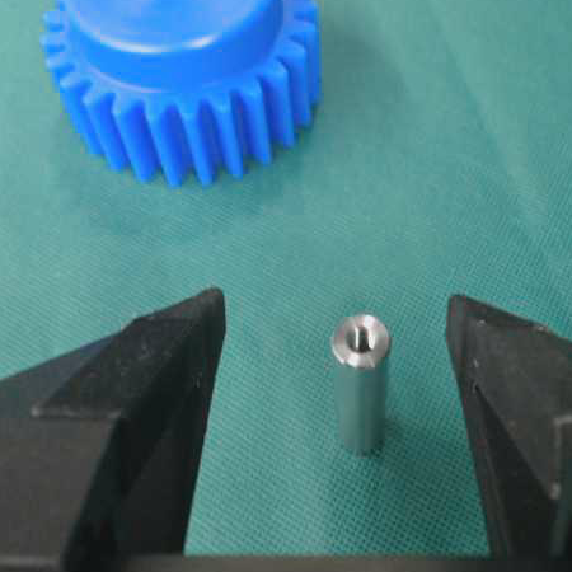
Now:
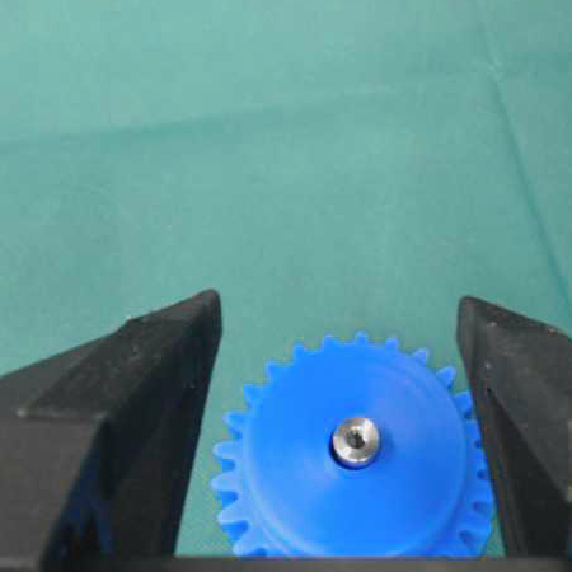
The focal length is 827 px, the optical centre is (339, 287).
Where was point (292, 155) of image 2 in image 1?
out of view
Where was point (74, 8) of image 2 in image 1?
out of view
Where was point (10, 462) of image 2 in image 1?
on the gripper
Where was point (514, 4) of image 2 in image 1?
out of view
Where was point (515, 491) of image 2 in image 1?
on the gripper
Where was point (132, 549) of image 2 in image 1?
on the gripper
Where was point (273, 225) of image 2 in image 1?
out of view
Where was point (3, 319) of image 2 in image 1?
out of view
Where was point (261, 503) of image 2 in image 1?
[79, 21]
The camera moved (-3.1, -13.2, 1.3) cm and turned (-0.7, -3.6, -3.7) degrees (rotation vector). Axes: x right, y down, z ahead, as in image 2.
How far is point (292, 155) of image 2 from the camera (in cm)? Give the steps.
Match in image 1: out of view, so can't triangulate
Depth by eye ≈ 31.8 cm
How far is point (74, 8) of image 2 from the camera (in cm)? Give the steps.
Match in image 1: out of view, so can't triangulate
Depth by eye ≈ 36.4 cm
